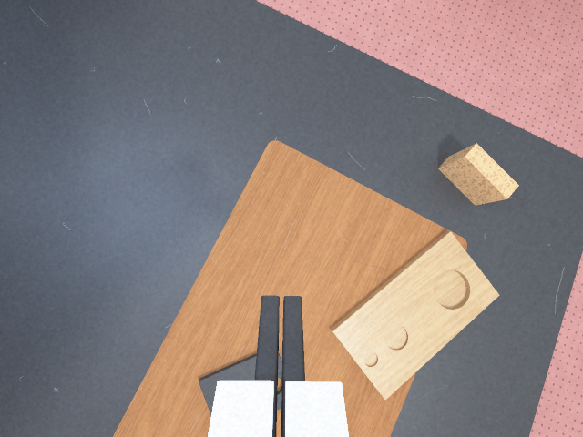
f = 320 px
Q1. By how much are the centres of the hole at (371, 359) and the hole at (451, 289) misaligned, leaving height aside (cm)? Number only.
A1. 12.6

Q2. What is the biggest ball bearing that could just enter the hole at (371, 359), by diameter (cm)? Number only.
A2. 1.6

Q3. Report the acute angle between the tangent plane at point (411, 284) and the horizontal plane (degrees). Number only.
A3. 0

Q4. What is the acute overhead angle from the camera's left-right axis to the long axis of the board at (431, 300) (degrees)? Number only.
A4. 38

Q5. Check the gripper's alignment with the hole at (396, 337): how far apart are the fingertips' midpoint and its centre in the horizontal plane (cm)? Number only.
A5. 16.6

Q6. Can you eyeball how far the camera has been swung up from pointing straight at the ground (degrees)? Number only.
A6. 9

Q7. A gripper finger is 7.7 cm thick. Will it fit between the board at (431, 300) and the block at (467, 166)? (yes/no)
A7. No

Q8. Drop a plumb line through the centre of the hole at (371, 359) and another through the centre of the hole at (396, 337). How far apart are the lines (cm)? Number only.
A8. 3.8

